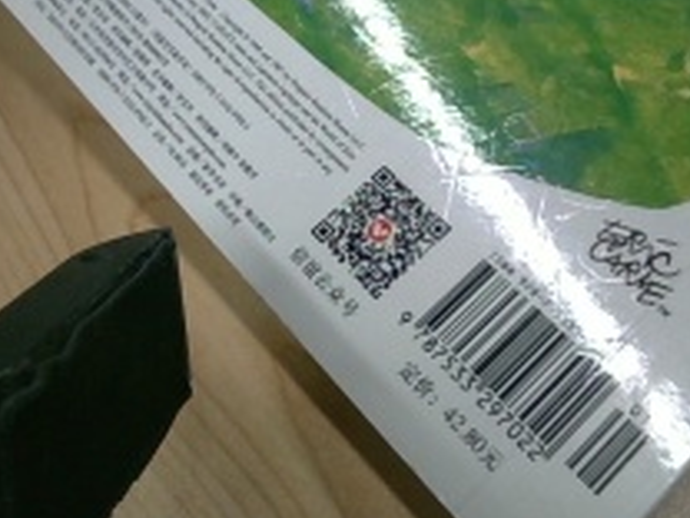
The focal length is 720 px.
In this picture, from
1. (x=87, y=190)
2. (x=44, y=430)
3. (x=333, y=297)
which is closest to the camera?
(x=44, y=430)

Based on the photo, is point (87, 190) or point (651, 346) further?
point (87, 190)

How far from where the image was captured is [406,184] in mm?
86

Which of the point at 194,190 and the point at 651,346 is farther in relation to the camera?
the point at 194,190

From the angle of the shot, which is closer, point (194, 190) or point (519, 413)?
point (519, 413)

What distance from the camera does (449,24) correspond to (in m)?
0.092

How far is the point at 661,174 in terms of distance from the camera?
3.10 inches

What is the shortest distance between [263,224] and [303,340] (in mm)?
16

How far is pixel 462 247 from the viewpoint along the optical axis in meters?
0.082

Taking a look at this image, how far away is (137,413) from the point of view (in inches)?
3.00

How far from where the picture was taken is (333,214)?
8.8 cm

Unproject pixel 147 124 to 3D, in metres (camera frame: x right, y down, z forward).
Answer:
(-0.028, -0.020, 0.110)

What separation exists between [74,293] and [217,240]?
23mm

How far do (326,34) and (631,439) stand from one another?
6.3cm

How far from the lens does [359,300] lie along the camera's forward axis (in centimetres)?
8.3

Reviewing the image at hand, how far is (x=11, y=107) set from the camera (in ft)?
0.517

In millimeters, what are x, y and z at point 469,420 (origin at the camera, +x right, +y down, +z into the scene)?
(13, 17, 76)

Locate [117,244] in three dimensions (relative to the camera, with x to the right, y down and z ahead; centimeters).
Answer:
(-2.4, -0.2, 8.2)

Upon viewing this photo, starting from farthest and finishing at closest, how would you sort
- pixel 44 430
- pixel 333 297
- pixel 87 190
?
pixel 87 190 → pixel 333 297 → pixel 44 430

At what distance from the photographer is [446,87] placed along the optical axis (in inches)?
3.50

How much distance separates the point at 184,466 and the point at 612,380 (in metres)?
0.067
